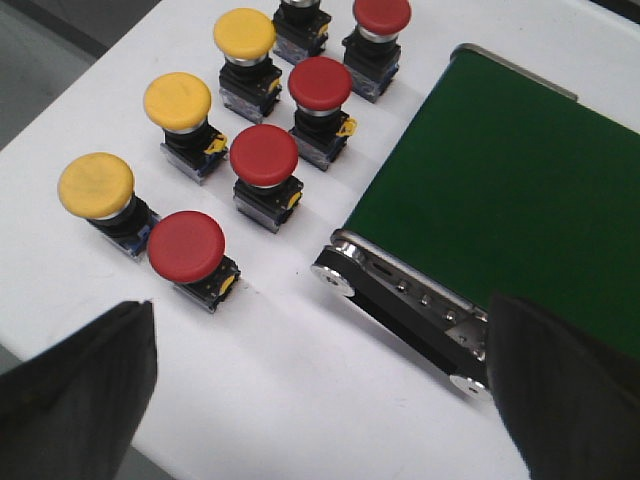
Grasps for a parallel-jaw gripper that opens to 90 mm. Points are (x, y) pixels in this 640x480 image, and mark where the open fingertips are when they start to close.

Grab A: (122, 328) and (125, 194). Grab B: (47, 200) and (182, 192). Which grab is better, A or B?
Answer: B

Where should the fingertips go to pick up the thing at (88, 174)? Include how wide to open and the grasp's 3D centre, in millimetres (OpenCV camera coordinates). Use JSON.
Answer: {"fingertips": [[66, 238], [158, 177]], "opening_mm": 60, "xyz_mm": [-119, -6, 285]}

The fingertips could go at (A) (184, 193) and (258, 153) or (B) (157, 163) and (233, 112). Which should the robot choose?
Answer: B

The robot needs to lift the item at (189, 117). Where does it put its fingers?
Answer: [[139, 142], [233, 115]]

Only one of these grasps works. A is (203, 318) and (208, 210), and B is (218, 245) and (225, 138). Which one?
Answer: A

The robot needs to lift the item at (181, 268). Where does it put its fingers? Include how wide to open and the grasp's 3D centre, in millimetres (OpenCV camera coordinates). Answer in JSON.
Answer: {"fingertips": [[145, 290], [244, 235]], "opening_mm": 61, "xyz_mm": [-70, 25, 275]}

